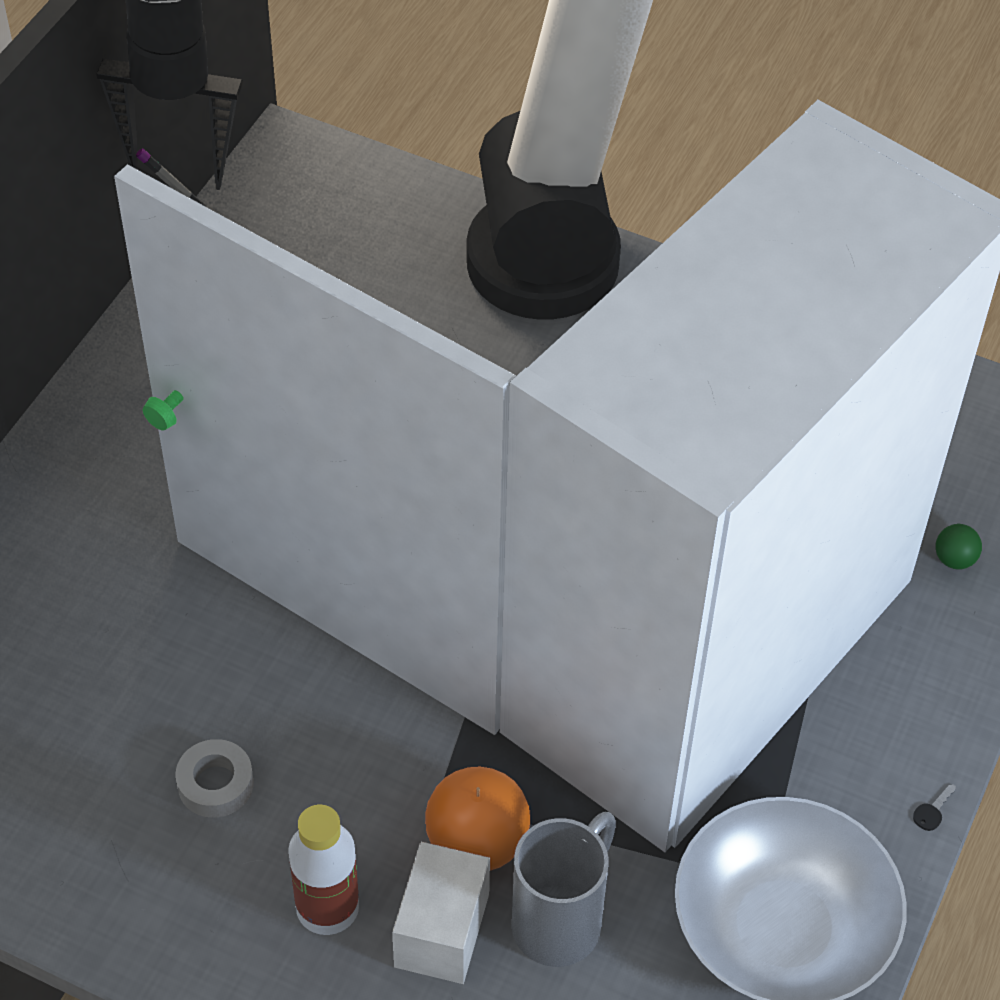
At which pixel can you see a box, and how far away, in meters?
(441, 912), 1.606 meters

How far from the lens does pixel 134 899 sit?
167.5cm

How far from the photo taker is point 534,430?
1435 millimetres

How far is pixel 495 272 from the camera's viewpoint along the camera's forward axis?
2.019 m

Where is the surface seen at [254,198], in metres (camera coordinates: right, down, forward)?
(-0.236, -0.289, 2.119)

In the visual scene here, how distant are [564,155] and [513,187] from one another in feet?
0.208

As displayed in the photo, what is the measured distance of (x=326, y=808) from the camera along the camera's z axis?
1577 mm

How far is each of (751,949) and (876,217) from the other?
0.553 metres

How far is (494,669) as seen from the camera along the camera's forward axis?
1686 mm

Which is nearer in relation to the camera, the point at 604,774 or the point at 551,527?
the point at 551,527

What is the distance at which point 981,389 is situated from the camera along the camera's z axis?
6.528ft

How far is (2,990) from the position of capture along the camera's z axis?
94.47 inches

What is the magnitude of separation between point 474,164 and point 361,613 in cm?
175.8

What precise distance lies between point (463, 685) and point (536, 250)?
1.445ft

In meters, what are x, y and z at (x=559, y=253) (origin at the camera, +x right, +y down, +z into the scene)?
(0.053, -0.221, 1.976)

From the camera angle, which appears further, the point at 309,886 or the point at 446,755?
the point at 446,755

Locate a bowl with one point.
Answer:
(790, 901)

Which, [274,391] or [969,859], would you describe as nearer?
[274,391]

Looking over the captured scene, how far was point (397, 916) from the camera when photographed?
160.4 centimetres
